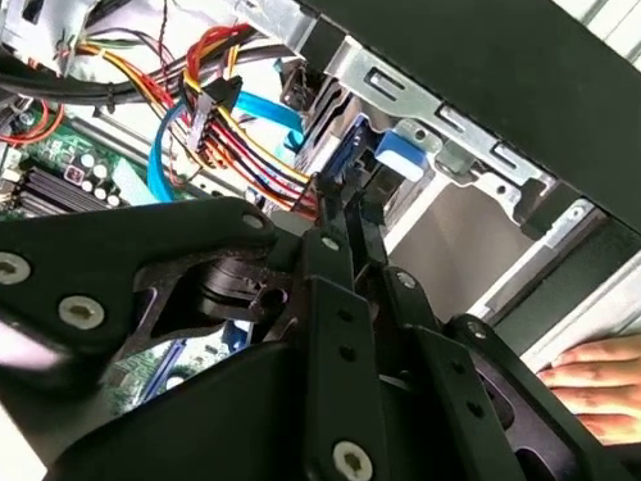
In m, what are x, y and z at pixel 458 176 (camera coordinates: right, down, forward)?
(0.049, -0.023, 0.182)

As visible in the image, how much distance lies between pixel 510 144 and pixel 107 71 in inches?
10.08

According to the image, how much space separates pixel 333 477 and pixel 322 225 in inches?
3.21

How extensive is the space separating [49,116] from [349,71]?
9.22 inches

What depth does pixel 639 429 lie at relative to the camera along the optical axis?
39.4 cm

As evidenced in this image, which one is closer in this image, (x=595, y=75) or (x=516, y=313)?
(x=595, y=75)

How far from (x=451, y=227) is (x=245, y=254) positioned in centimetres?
20.8

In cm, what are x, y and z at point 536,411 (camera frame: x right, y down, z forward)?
(4.3, 3.4, 10.2)

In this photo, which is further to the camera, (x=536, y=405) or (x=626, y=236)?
(x=626, y=236)

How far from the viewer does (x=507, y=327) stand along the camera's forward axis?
19.2cm

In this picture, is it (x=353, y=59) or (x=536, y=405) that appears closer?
(x=536, y=405)

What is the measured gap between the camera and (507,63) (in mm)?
146

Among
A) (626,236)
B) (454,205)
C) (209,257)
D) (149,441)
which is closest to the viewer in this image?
(149,441)

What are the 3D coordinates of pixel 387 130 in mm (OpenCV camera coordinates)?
(23, -37, 172)

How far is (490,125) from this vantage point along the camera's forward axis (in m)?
0.155

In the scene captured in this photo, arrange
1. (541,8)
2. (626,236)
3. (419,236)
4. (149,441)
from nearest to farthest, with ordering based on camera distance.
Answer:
(149,441), (541,8), (626,236), (419,236)

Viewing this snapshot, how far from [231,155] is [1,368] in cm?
10.6

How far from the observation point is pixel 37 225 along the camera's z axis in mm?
77

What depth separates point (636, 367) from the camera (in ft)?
1.297

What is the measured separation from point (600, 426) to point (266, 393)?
1.359ft

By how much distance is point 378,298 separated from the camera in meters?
0.123

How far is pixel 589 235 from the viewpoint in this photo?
17.4 centimetres

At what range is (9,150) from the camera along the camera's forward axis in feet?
1.064
